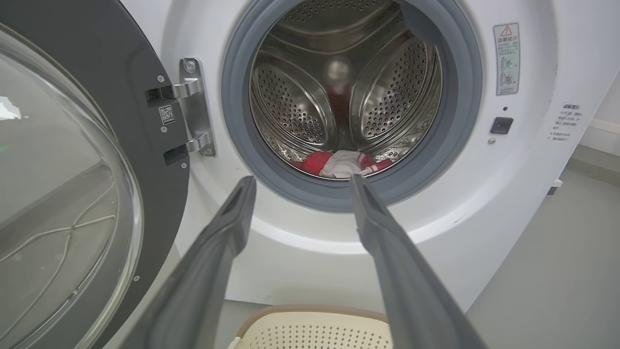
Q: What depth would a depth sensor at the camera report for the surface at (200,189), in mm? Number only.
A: 397
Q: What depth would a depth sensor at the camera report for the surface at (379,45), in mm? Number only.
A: 622
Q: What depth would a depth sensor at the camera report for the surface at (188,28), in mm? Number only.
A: 292
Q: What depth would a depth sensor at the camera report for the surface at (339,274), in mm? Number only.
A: 470
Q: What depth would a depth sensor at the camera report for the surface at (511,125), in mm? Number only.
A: 309
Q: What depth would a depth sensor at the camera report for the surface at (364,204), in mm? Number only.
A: 89
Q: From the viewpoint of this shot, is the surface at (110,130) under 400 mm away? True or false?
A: true
